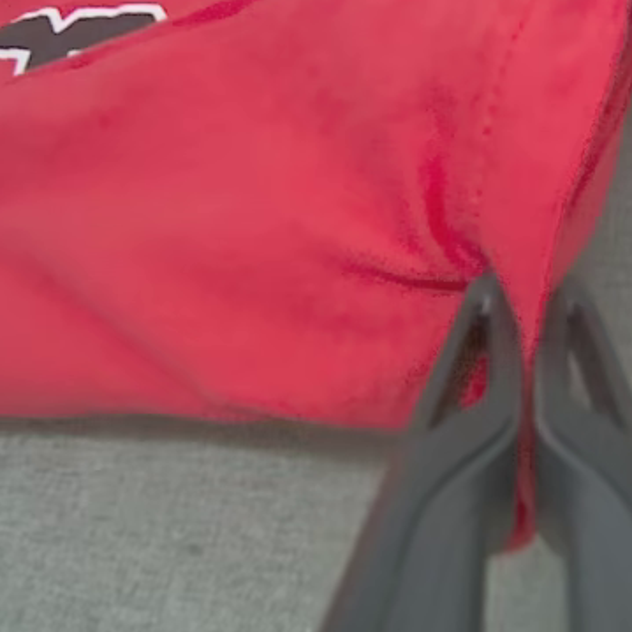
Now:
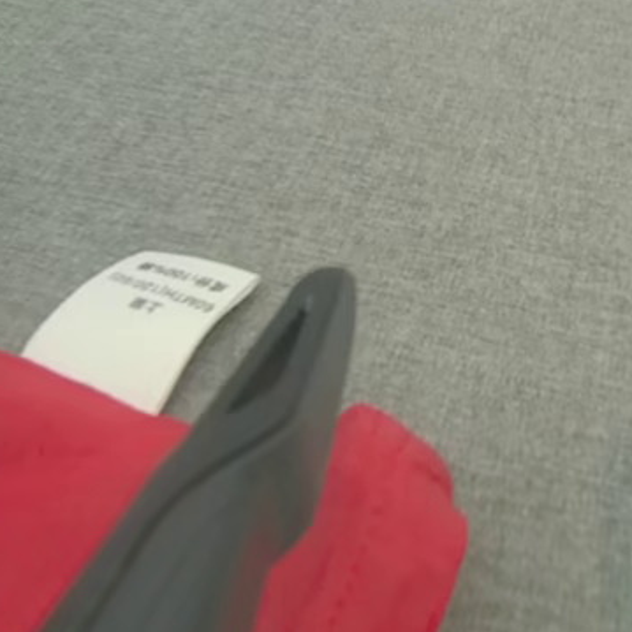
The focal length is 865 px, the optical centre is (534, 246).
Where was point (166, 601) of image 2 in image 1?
on the gripper
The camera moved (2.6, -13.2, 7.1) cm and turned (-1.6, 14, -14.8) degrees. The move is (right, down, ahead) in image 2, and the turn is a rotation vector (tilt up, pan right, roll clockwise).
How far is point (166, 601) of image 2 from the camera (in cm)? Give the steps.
In image 1: it moves with the camera, so can't triangulate
Depth by eye ≈ 6.5 cm
